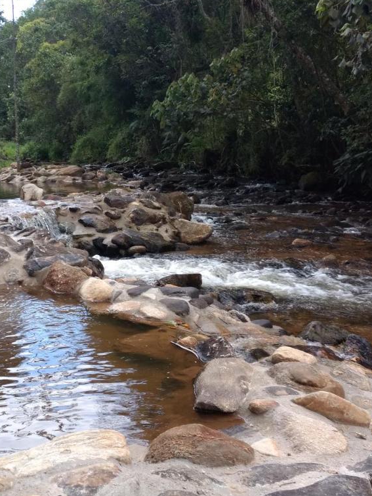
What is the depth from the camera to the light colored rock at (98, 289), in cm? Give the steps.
Edge pixels: (78, 290), (114, 290)
Actual size across the view ~ 39.8 cm
Size in the image = 114 - 78 = 36 px
Focal length ~ 530 px
Distance from the camera = focal length * actual size / size in the image = 530 * 39.8 / 36 = 585.9 cm
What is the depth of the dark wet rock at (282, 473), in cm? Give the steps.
Edge pixels: (243, 477), (323, 467)
Actual size across the view ~ 35.2 cm
Size in the image = sqrt((323 - 243)**2 + (477 - 467)**2) = 81 px
Distance from the camera = focal length * actual size / size in the image = 530 * 35.2 / 81 = 230.3 cm
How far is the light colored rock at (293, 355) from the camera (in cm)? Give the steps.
Edge pixels: (270, 358), (316, 358)
Actual size across the view ~ 34.7 cm
Size in the image = 316 - 270 = 46 px
Distance from the camera = focal length * actual size / size in the image = 530 * 34.7 / 46 = 399.8 cm
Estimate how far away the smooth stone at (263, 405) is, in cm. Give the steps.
Edge pixels: (248, 404), (278, 404)
Actual size across the view ~ 17.8 cm
Size in the image = 278 - 248 = 30 px
Distance from the camera = focal length * actual size / size in the image = 530 * 17.8 / 30 = 314.5 cm
